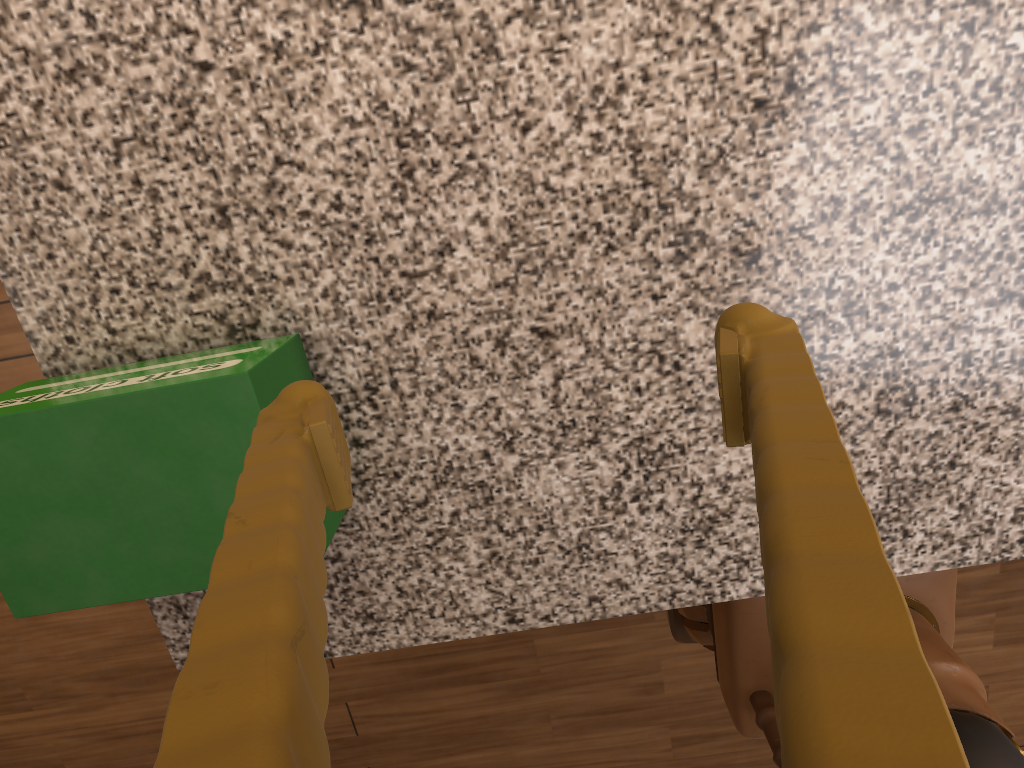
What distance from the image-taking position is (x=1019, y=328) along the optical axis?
621 mm

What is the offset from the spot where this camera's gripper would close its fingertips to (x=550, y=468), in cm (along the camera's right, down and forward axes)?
(3.7, 9.0, 44.2)

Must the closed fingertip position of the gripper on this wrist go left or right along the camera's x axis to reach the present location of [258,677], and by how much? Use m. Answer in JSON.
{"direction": "left", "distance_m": 0.044}

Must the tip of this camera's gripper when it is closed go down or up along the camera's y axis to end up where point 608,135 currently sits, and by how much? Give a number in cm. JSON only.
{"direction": "up", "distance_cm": 23.2}

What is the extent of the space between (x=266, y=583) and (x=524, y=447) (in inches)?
21.86

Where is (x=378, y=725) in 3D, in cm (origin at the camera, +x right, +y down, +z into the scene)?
(-43.2, 110.4, 198.0)

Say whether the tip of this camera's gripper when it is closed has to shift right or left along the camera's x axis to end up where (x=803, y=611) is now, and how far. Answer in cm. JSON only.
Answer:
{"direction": "right", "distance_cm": 3.6}

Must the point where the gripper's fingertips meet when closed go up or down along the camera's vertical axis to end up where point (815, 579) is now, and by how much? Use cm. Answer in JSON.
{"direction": "down", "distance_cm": 2.6}

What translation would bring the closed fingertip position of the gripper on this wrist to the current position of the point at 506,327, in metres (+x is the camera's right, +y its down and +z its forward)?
(-0.011, -0.061, 0.390)

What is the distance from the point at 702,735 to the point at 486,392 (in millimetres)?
1867

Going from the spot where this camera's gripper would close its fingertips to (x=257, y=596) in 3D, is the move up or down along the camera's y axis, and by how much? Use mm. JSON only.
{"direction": "down", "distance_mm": 36}

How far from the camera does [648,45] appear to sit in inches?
21.25

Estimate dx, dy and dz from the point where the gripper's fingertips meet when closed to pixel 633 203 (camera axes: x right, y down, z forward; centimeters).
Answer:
(11.1, -17.5, 35.0)

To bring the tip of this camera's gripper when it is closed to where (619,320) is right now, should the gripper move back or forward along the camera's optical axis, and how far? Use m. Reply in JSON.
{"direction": "forward", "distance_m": 0.387}

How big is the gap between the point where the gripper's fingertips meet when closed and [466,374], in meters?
0.410

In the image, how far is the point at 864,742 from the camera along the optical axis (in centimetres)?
6.6

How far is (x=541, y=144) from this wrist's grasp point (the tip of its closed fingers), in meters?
0.402

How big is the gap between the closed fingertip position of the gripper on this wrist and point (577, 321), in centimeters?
39.8

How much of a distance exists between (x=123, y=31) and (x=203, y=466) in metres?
0.389

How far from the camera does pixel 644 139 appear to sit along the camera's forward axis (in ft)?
1.853
